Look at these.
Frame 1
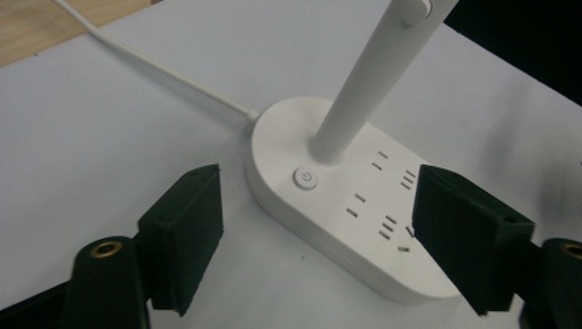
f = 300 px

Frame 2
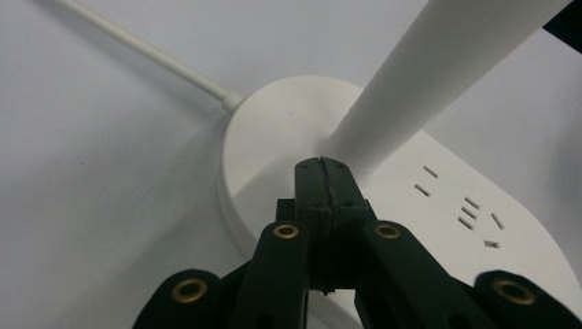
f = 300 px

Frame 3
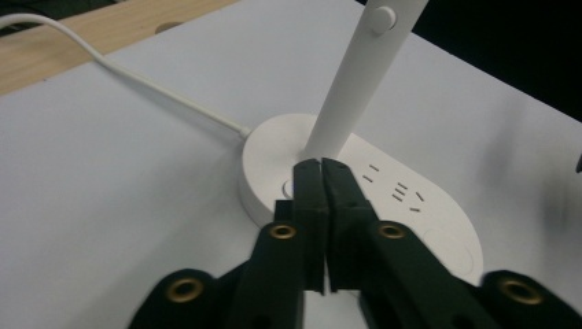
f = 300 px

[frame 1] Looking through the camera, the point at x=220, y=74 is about 26.0 centimeters away.
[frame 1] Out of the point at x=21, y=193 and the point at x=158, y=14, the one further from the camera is the point at x=158, y=14.
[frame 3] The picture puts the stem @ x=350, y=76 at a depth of 14.3 centimeters.
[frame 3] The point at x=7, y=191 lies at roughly 18.5 centimeters from the camera.
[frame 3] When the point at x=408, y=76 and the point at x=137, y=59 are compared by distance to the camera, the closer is the point at x=137, y=59.
